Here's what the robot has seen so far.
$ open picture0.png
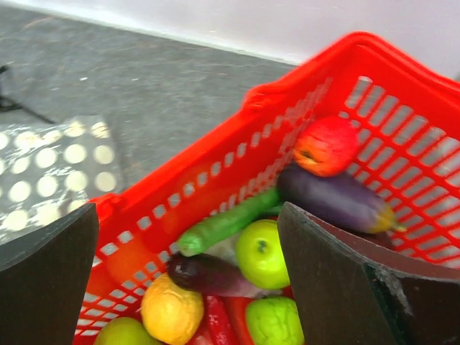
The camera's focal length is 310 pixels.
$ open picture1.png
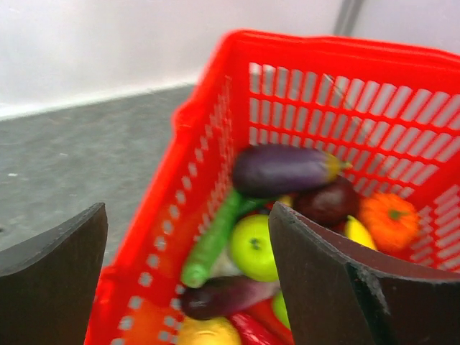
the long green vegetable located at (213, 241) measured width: 2.9 cm
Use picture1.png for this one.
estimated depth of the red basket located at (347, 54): 30.3 cm
